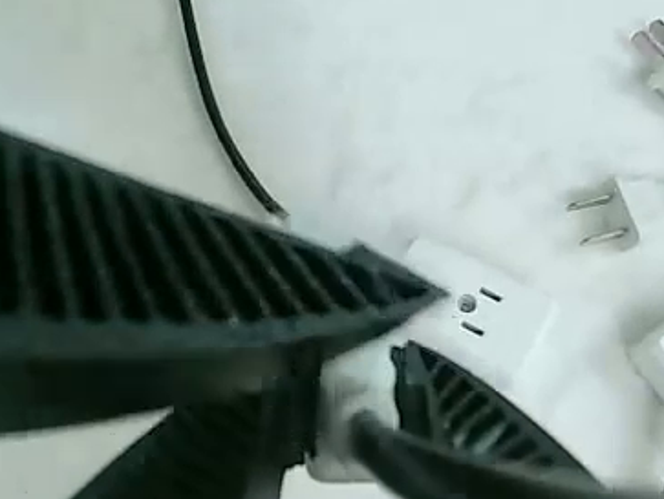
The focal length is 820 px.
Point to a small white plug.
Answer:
(348, 421)

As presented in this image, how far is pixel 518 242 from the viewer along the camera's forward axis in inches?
10.50

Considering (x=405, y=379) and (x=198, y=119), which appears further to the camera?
(x=198, y=119)

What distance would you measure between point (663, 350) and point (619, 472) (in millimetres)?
40

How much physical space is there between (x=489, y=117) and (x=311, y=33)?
6.9cm

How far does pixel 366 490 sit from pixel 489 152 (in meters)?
0.12

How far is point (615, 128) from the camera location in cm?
28.1

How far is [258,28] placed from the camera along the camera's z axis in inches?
11.45

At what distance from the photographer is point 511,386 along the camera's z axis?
25.1cm

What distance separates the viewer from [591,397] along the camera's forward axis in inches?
9.85

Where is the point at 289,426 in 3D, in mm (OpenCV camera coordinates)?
(-6, 25, 120)

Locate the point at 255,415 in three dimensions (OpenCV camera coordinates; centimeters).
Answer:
(-1.0, 2.2, 11.1)

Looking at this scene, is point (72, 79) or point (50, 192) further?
point (72, 79)

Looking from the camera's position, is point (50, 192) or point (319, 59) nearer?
point (50, 192)

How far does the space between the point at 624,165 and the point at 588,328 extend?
0.196 feet

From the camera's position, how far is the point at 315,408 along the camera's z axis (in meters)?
0.13

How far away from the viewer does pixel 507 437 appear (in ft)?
0.34

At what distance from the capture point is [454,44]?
29.1cm
